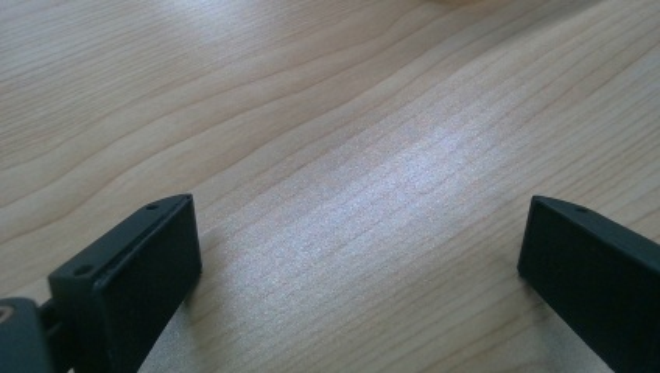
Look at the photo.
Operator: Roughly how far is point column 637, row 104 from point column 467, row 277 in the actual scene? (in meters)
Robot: 0.097 meters.
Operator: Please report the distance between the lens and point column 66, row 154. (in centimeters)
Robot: 11.7 centimeters.
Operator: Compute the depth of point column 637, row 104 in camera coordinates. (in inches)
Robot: 4.9 inches.
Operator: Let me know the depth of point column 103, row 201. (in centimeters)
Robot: 10.9 centimeters.
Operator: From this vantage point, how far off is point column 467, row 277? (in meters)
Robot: 0.098 meters.
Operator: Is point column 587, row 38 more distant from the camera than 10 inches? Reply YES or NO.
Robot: NO.
